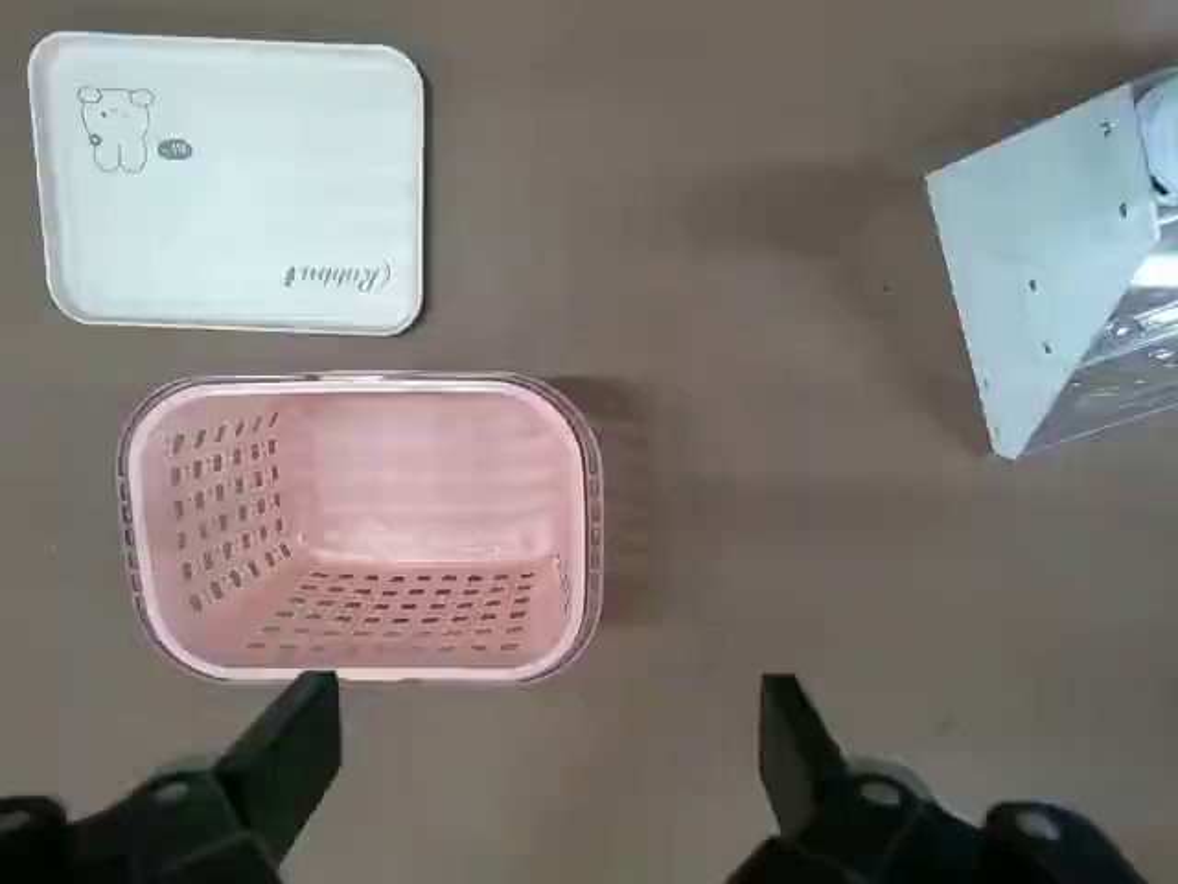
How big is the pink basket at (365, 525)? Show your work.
Actual span ≈ 29.6 cm
Opposite edges: (126, 527), (600, 527)
Span in the image = 600 - 126 = 474 px
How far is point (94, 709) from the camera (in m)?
0.65
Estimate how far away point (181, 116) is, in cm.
56.0
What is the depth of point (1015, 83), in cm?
55.5
